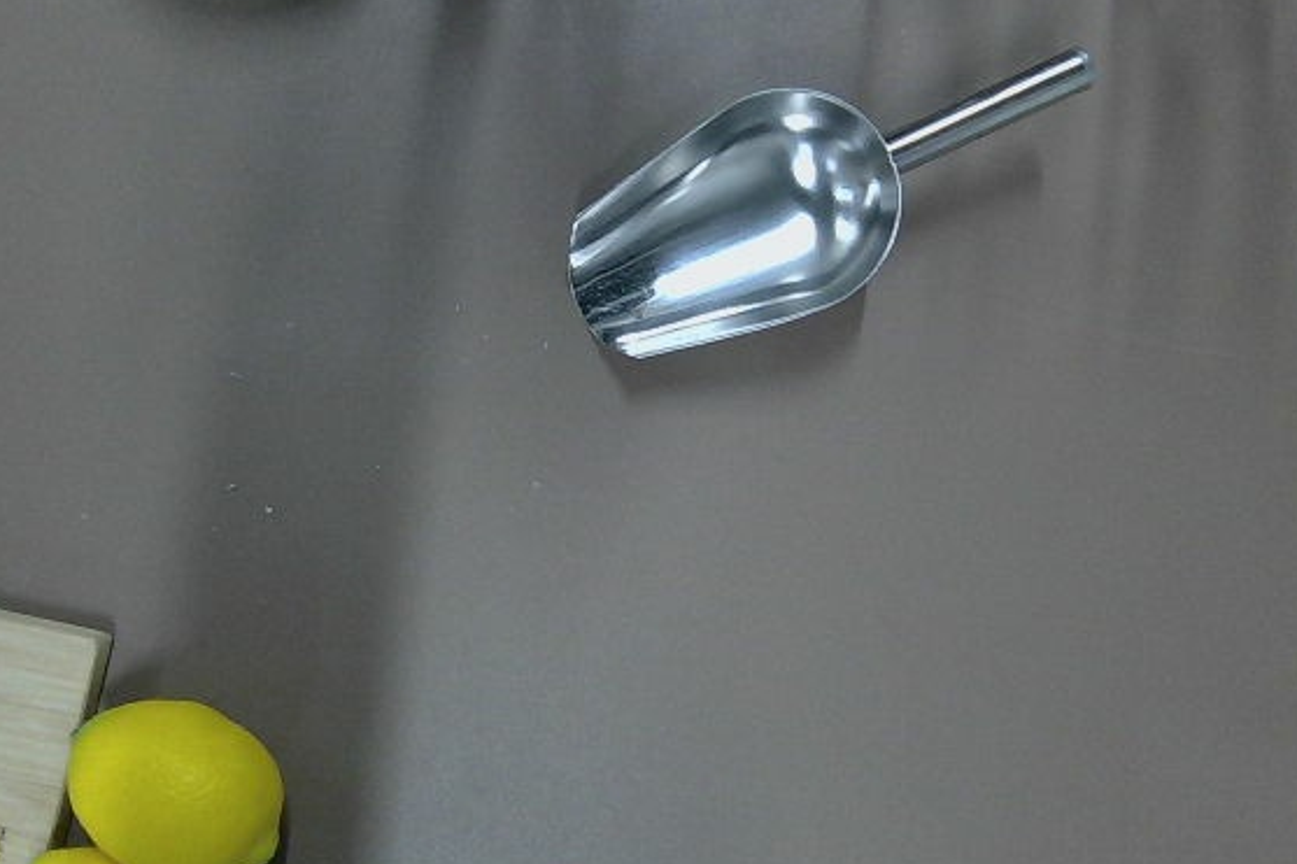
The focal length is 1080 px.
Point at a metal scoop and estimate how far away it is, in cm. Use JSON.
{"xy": [764, 217], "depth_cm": 47.9}
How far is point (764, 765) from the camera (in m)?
0.489
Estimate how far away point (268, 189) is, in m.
0.489
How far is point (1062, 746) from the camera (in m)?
0.499
